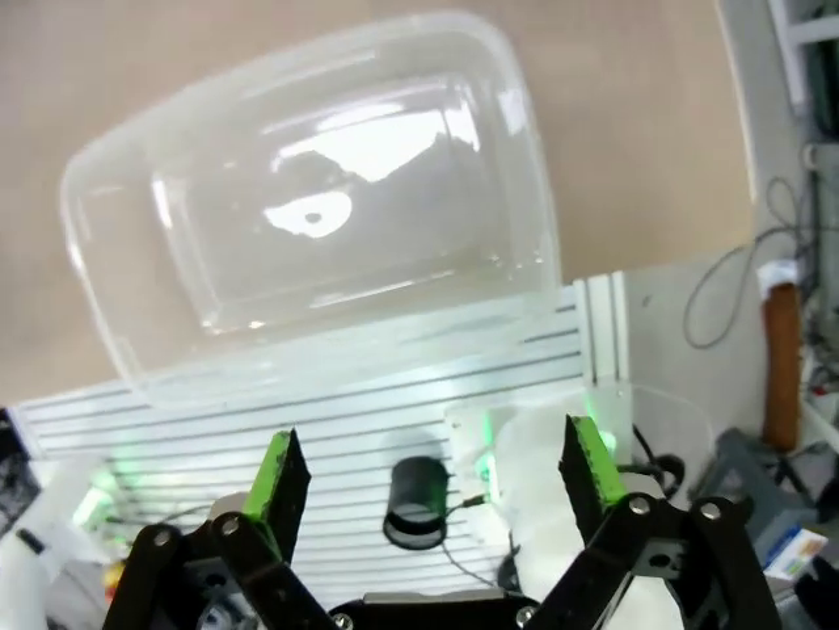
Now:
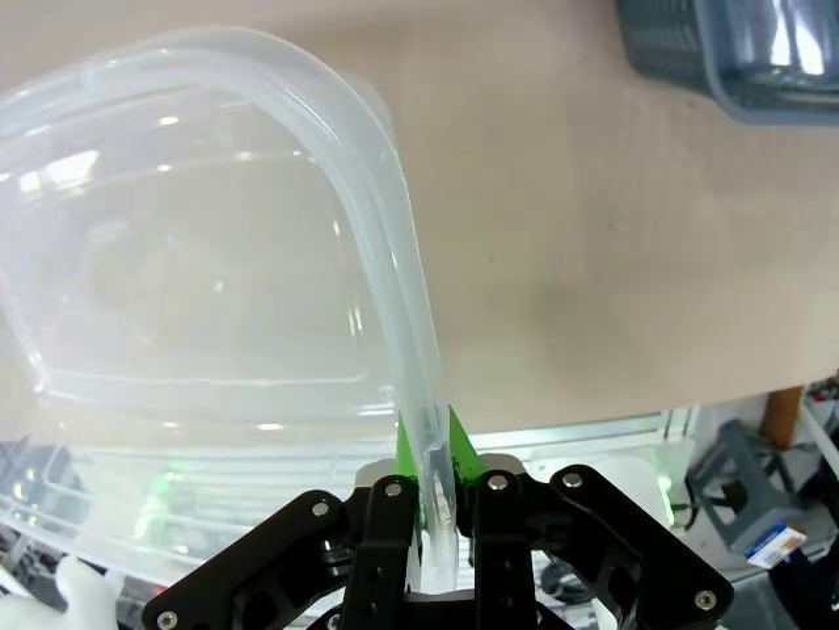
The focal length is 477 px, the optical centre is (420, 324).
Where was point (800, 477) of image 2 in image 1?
[816, 485]
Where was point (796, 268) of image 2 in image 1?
[634, 106]
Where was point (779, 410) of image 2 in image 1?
[779, 410]
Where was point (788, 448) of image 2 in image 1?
[796, 451]
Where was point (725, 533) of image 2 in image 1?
hidden
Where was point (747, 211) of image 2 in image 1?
[547, 52]
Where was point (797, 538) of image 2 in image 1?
[817, 541]
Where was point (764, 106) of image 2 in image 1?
out of view
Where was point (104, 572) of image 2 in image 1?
[38, 548]
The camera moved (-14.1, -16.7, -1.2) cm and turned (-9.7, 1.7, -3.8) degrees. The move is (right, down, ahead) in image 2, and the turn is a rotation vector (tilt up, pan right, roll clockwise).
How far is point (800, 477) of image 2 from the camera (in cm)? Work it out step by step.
Match in image 1: (816, 485)
Lens distortion: too large to triangulate
Depth: about 163.3 cm
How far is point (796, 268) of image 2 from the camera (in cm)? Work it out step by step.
Match in image 1: (634, 106)
Lens distortion: too large to triangulate
Depth: about 30.8 cm
